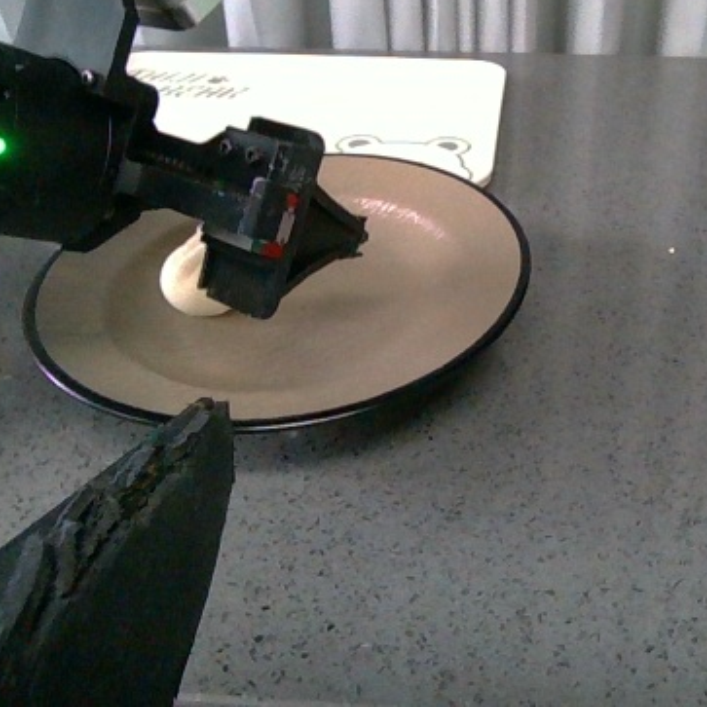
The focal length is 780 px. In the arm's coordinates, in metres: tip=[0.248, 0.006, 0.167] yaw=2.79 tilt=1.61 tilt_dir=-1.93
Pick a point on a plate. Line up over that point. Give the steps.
Plate: at (382, 322)
Going straight down, the gripper lands: below the picture
Gap right in the picture ≈ -0.052 m
Gap up in the picture ≈ 0.225 m
Picture right, in the arm's axes = (cos(yaw), sin(yaw)) = (cos(2.79), sin(2.79)) = (-0.939, 0.344)
Picture up, in the arm's axes = (-sin(yaw), cos(yaw)) = (-0.344, -0.939)
Move = gap right · picture right + gap up · picture up = -0.052 · (-0.939, 0.344) + 0.225 · (-0.344, -0.939) = (-0.029, -0.229) m
Target = tip + move = (0.248, 0.006) + (-0.029, -0.229) = (0.219, -0.223) m
Distance to move = √((-0.029)² + (-0.229)²) = 0.231 m
Lined up already (within 0.02 m)? 0.231 ≥ 0.02, so no
